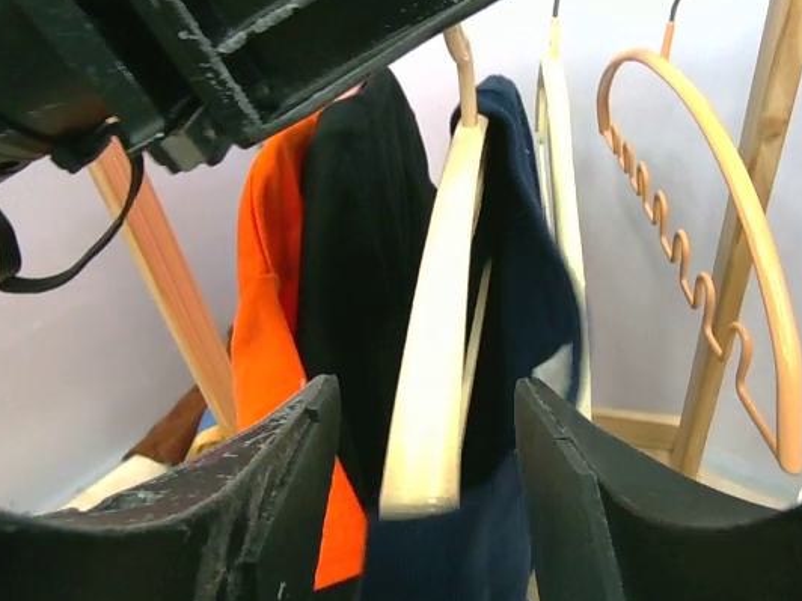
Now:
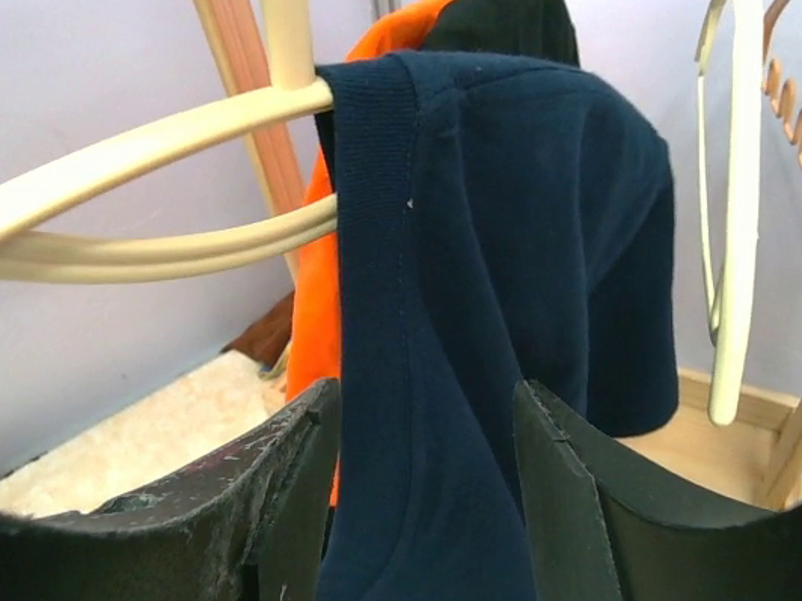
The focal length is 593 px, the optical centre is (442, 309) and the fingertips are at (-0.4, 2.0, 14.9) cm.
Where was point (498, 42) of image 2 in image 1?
[368, 137]
